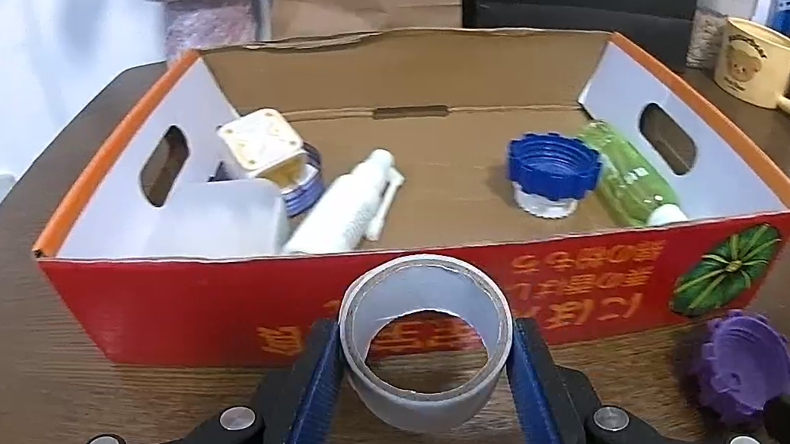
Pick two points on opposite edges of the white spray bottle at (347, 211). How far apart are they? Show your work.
Real size ≈ 3.6 cm
Edge pixels: (324, 193), (378, 236)
Apparent size = sqrt((378 - 324)^2 + (236 - 193)^2) = 69 px
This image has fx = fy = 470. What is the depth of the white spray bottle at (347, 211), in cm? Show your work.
Depth = focal length * real size / apparent size = 470 * 3.6 / 69 = 24.5 cm
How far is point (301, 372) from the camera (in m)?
0.09
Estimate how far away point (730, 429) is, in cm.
15.1
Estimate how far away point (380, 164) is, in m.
0.27
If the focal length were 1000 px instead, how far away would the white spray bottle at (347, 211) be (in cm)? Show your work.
Depth = focal length * real size / apparent size = 1000 * 3.6 / 69 = 52.2 cm
